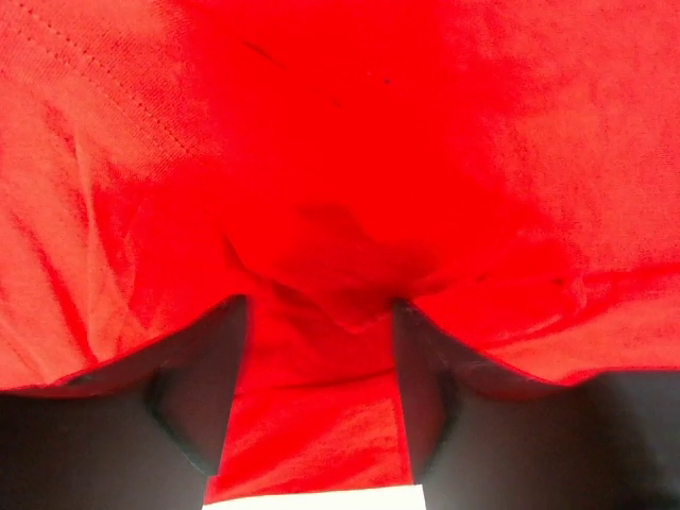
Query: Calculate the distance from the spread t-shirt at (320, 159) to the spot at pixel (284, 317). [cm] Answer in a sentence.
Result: Going straight from the spread t-shirt at (320, 159) to the spot at pixel (284, 317) covers 6.6 centimeters.
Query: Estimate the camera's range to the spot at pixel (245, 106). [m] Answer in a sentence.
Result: From the viewpoint of this photo, the spot at pixel (245, 106) is 0.123 meters away.
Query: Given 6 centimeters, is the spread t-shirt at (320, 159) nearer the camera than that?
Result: No.
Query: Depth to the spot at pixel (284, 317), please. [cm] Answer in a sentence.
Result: In this image, the depth of the spot at pixel (284, 317) is roughly 16.6 centimeters.
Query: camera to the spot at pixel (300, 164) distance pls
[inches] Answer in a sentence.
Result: The distance from the camera to the spot at pixel (300, 164) is 5.2 inches.
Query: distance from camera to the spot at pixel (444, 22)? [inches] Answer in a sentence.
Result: In this image, the depth of the spot at pixel (444, 22) is roughly 4.4 inches.
